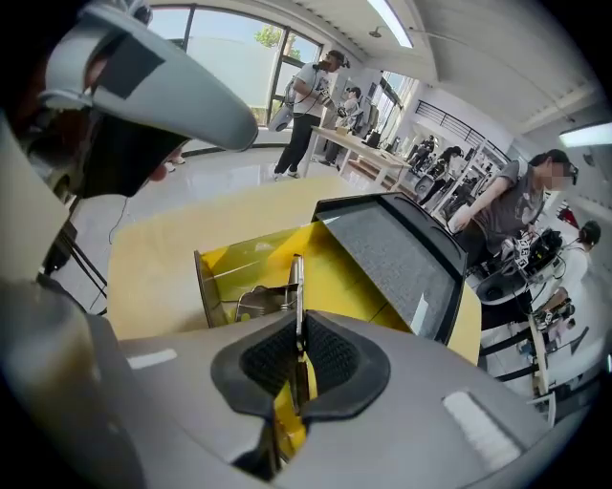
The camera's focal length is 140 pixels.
the depth at the spot at pixel <259, 120>? A rough figure will do.
approx. 7.0m
